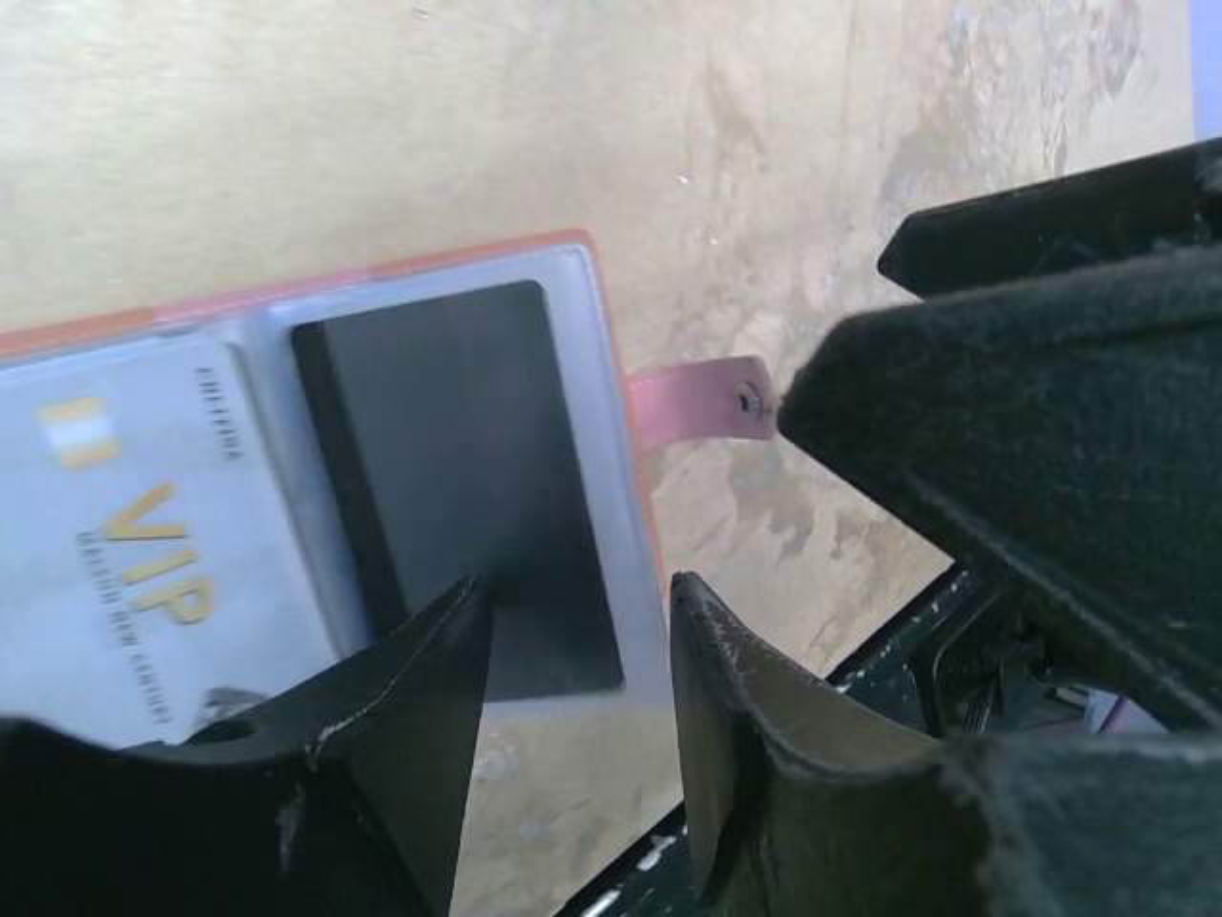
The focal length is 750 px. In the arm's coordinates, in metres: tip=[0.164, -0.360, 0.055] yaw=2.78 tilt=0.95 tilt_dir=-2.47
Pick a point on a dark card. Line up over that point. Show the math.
Dark card: pixel (459, 478)
Where the gripper would land: (514, 568)
Offset right in the picture ≈ -0.012 m
Offset up in the picture ≈ 0.021 m
Picture right, in the arm's axes = (cos(yaw), sin(yaw)) = (cos(2.78), sin(2.78)) = (-0.935, 0.354)
Picture up, in the arm's axes = (-sin(yaw), cos(yaw)) = (-0.354, -0.935)
Move = offset right × picture right + offset up × picture up = -0.012 × (-0.935, 0.354) + 0.021 × (-0.354, -0.935) = (0.004, -0.024) m
Goal = tip + move = (0.164, -0.360) + (0.004, -0.024) = (0.168, -0.384) m
Length of the move = √(0.004² + (-0.024)²) = 0.024 m
Lined up already (within 0.02 m)? 0.024 ≥ 0.02, so no
